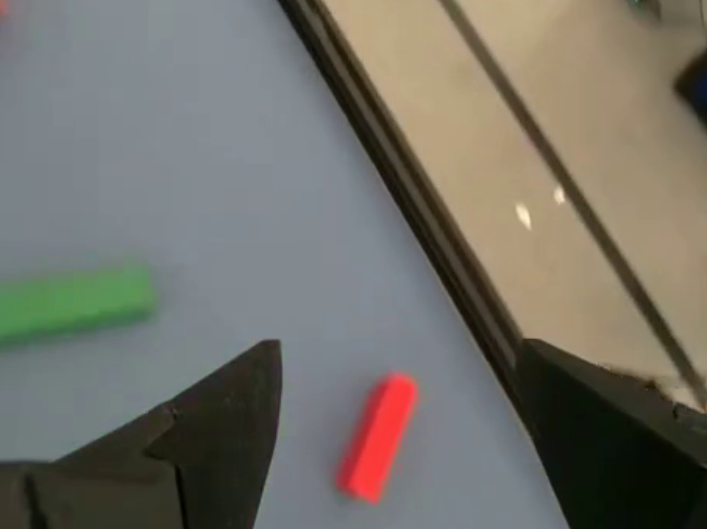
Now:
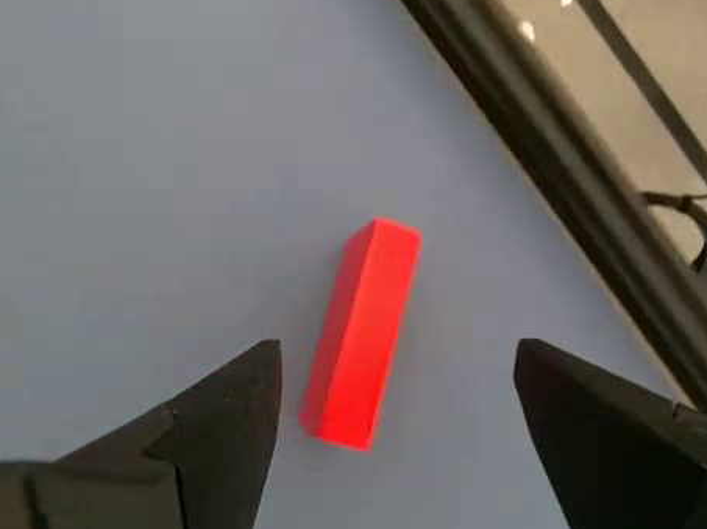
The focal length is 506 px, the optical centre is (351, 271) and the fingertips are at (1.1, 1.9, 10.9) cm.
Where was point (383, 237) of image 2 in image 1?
[395, 382]
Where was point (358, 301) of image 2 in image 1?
[378, 415]
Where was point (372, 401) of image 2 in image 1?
[382, 467]
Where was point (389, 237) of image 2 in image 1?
[398, 382]
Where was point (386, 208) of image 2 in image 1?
[397, 364]
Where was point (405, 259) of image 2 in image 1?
[406, 396]
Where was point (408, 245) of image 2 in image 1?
[408, 389]
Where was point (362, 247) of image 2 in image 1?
[383, 386]
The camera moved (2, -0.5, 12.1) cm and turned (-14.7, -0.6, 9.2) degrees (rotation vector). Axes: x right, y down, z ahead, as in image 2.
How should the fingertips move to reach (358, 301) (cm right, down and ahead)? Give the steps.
Same point in image 1: (378, 415)
Lens distortion: small
Corrected for the turn = (378, 415) rotated by (14.7, 0.6, -9.2) degrees = (394, 276)
Disparity in x = 394 - 358 = 36 px
Pixels from centre = 394 - 351 = 43 px
Depth = (focal length * move right - pixels from centre * move ahead) / disparity = (506 * 2 - 43 * 12.1) / 36 = (1012 - 520.3) / 36 = 491.7 / 36 = 13.7 cm
Right of the camera = (x - centre x) * depth / focal length = (358 - 351) * 13.7 / 506 = 0.2 cm
Down from the camera = (y - centre y) * depth / focal length = (301 - 271) * 13.7 / 506 = 0.8 cm
From the fingertips = (right, down, depth) - fingertips = (0.2, 0.8, 13.7) - (1.1, 1.9, 10.9) = (-0.9, -1.1, 2.8) cm
If I closed now, would that point be between the fingertips? no
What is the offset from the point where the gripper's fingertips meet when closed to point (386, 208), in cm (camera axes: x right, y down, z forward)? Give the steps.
Same point in image 1: (397, 364)
Lens distortion: small
Corrected for the turn = (397, 364) rotated by (14.7, 0.6, -9.2) degrees = (406, 225)
Disparity in x = 406 - 386 = 20 px
Pixels from centre = 406 - 351 = 55 px
Depth = (focal length * move right - pixels from centre * move ahead) / disparity = (506 * 2 - 55 * 12.1) / 20 = (1012 - 665.5) / 20 = 346.5 / 20 = 17.3 cm
Right of the camera = (x - centre x) * depth / focal length = (386 - 351) * 17.3 / 506 = 1.2 cm
Down from the camera = (y - centre y) * depth / focal length = (208 - 271) * 17.3 / 506 = -2.2 cm
From the fingertips = (right, down, depth) - fingertips = (1.2, -2.2, 17.3) - (1.1, 1.9, 10.9) = (0.1, -4.1, 6.4) cm
If I closed now, would that point be between the fingertips? no
